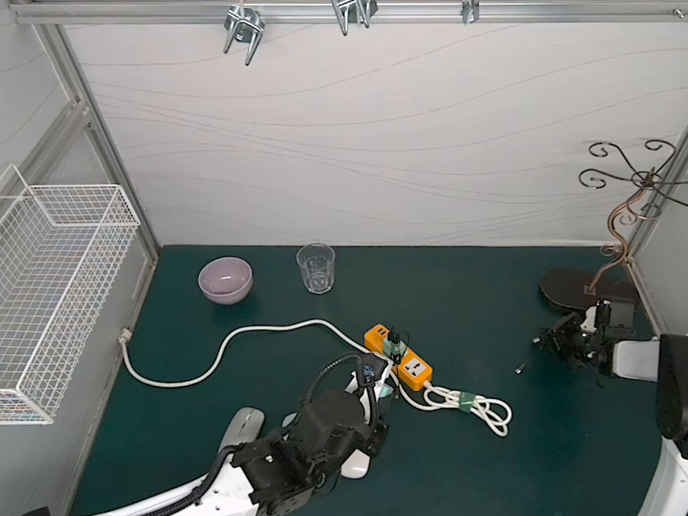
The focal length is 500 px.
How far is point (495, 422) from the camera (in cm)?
93.7
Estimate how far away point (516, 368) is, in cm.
101.8
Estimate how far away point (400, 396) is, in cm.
98.0
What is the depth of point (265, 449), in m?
0.591
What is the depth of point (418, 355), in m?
1.008
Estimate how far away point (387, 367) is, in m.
0.679
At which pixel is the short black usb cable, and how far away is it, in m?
(520, 370), 1.018 m
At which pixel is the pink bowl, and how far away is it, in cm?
(225, 280), 113.0 cm
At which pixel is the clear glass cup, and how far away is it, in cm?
(316, 261), 115.9 cm
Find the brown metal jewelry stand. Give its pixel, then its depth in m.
(597, 293), 1.139 m
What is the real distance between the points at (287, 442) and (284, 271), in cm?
58.6
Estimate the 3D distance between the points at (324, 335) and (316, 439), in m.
0.531
